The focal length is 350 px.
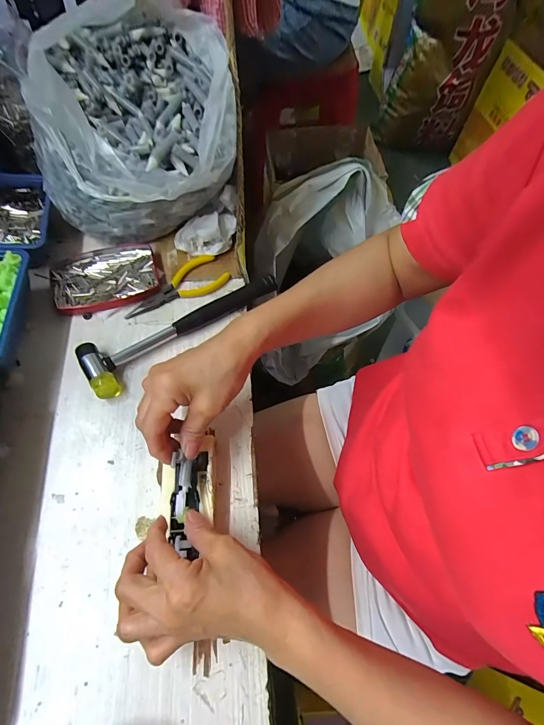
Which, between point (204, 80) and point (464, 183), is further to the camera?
point (204, 80)

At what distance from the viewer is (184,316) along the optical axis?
40.5 centimetres

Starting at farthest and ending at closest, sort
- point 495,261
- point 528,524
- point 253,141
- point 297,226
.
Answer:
point 253,141 → point 297,226 → point 495,261 → point 528,524

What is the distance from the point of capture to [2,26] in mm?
453

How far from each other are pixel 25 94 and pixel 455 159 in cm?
180.2

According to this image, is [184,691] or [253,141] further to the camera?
[253,141]

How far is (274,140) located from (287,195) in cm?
54.7

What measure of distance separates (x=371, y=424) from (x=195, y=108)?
0.390 meters

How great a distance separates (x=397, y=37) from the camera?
1528 millimetres

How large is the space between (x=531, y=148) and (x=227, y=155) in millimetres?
274

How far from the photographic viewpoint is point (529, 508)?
7.03 inches

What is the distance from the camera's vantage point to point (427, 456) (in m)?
0.252

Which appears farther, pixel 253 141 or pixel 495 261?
pixel 253 141

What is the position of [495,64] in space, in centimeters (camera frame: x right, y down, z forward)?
(82.3, -109.0, 142.4)

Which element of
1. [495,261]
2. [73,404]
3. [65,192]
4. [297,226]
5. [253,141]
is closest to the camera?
[495,261]

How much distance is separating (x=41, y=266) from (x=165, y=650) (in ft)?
1.431

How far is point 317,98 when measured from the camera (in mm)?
1190

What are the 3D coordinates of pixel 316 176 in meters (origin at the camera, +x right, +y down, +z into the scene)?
(0.074, -0.307, 0.619)

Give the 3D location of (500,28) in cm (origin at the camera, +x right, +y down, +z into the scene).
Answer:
(73.8, -107.3, 125.8)

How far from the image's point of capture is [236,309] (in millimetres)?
411

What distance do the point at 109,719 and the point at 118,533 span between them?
0.128 metres

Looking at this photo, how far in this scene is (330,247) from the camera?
71.4 centimetres

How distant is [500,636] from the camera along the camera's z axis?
7.28 inches
